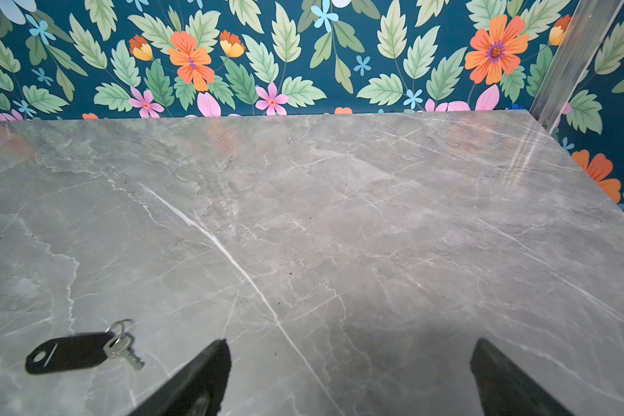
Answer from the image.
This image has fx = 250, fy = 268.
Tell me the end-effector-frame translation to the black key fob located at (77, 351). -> 19.0 cm left; 7.4 cm down; 5.4 cm forward
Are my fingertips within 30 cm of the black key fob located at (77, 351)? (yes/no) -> yes
